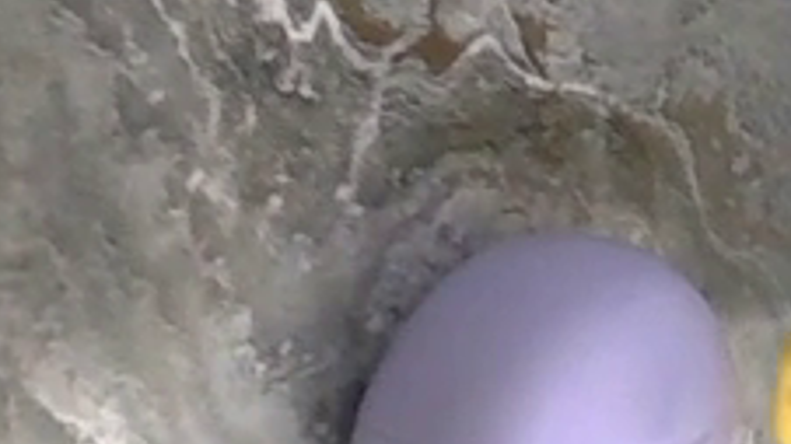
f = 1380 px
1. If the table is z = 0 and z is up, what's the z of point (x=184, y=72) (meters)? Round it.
0.00 metres
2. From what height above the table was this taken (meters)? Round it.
0.08 metres
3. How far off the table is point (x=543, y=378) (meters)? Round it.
0.02 metres
